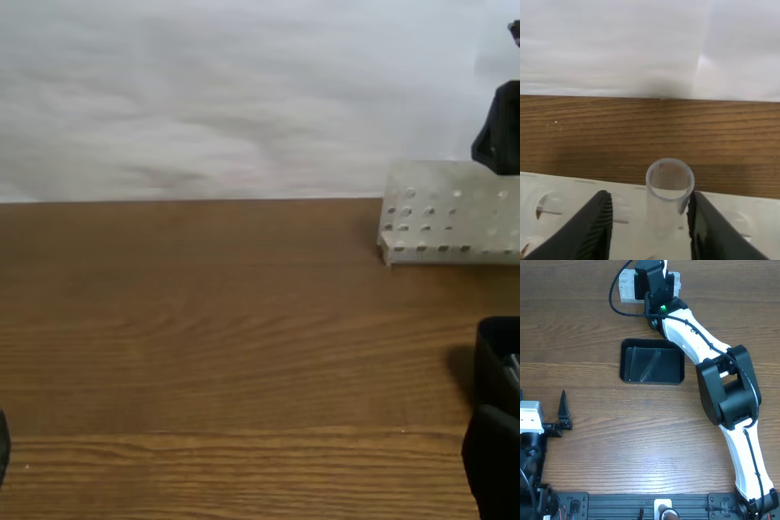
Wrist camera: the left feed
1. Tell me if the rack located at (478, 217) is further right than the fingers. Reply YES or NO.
YES
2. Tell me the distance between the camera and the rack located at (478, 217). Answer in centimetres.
45.2cm
